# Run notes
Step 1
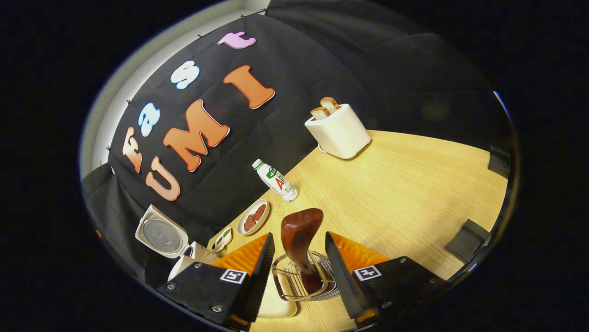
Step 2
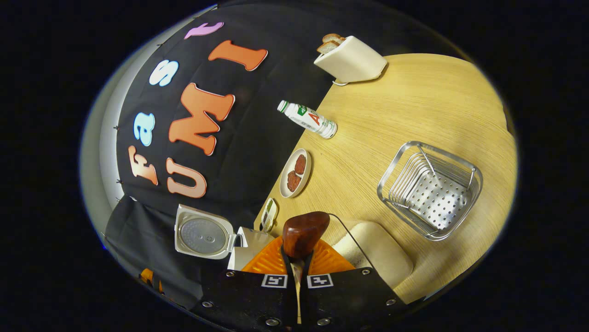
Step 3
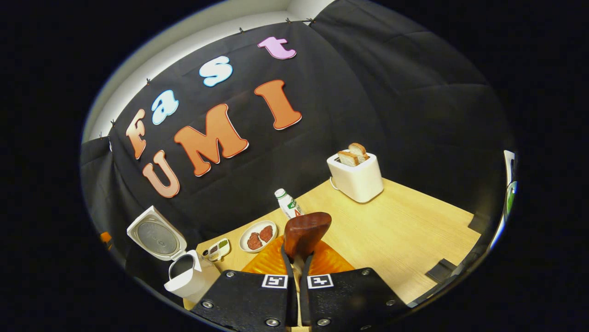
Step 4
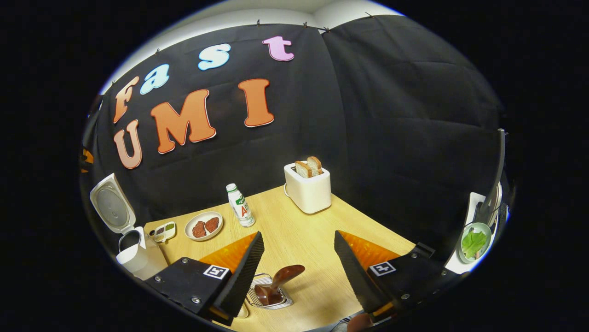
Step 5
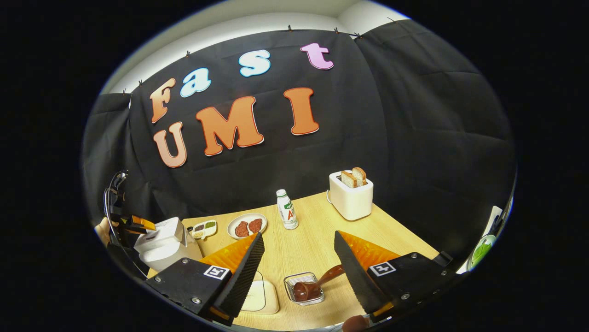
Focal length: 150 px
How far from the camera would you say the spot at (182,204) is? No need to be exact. about 781 mm
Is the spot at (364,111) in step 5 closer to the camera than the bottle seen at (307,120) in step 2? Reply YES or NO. NO
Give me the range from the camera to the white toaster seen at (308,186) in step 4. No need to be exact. about 469 mm
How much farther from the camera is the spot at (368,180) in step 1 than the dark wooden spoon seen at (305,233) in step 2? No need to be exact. 239 mm
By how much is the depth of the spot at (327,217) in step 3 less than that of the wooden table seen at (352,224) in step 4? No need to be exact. 334 mm
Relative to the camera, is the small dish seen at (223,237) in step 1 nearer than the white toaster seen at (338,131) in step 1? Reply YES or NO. NO
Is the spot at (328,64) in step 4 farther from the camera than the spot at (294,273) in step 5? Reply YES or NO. YES
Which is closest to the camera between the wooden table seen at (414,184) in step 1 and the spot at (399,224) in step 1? the spot at (399,224) in step 1
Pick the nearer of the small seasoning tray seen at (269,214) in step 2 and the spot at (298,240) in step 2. the spot at (298,240) in step 2
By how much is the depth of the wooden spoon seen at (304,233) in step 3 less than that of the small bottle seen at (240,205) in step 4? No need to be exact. 379 mm
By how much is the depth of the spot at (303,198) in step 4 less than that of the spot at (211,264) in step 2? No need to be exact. 136 mm
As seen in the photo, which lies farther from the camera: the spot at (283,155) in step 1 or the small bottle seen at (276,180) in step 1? the spot at (283,155) in step 1
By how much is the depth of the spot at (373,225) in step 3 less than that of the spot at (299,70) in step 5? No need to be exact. 266 mm
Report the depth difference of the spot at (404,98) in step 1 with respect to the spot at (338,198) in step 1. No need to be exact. about 144 mm
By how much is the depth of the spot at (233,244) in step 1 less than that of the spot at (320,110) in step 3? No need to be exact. 169 mm
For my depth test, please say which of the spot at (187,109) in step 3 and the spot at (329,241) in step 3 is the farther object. the spot at (187,109) in step 3
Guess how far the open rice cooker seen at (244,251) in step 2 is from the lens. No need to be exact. about 265 mm
